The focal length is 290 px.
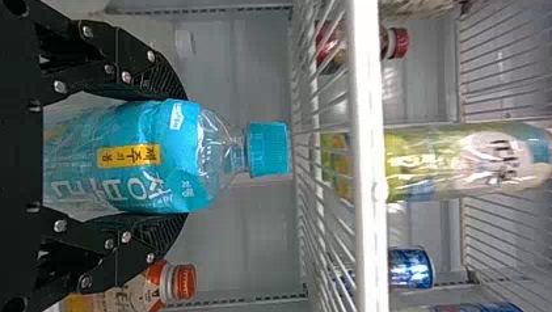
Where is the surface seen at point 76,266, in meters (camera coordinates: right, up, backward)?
(-0.073, -0.041, -0.105)

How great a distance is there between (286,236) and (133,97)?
15.34 inches

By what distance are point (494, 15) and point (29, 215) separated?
21.93 inches

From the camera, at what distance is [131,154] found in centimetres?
14.0

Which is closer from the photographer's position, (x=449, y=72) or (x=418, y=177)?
(x=418, y=177)

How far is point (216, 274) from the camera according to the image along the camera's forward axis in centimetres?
48.8

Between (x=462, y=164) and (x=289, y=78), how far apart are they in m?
0.328

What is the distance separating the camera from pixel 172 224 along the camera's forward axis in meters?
0.154

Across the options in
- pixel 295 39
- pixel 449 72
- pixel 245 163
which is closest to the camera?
pixel 245 163

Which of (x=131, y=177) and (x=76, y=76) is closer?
(x=76, y=76)

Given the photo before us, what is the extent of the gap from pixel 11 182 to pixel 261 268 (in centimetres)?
45.3

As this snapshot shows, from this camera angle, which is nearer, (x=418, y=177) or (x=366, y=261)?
(x=366, y=261)

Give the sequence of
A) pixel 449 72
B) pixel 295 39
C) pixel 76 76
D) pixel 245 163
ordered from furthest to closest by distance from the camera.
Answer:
pixel 449 72 → pixel 295 39 → pixel 245 163 → pixel 76 76

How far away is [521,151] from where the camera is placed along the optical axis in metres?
0.192

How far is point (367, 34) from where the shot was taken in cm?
13.2

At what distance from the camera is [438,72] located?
48.6 cm

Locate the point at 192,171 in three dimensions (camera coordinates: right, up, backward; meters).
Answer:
(-0.043, -0.008, -0.147)

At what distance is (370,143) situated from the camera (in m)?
0.135

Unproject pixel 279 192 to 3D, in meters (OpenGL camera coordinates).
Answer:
(0.007, -0.061, -0.484)

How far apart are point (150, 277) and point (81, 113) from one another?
0.224 m

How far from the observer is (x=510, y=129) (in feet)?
0.661

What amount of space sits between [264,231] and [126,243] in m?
0.381

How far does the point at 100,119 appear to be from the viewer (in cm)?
15.1
